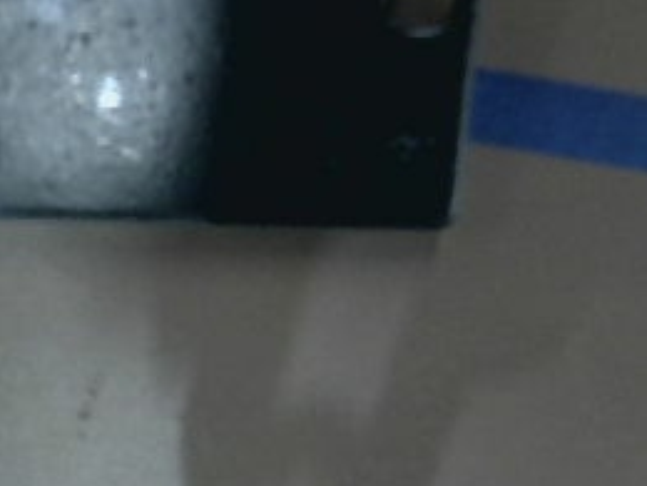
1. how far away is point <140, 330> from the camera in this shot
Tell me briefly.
16.9 cm from the camera.
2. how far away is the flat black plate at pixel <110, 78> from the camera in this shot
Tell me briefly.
14.5 cm from the camera.
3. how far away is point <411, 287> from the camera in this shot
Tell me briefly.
17.0 cm from the camera.
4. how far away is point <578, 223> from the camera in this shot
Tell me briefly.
16.9 cm from the camera.
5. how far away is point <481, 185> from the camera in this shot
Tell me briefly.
16.6 cm from the camera.
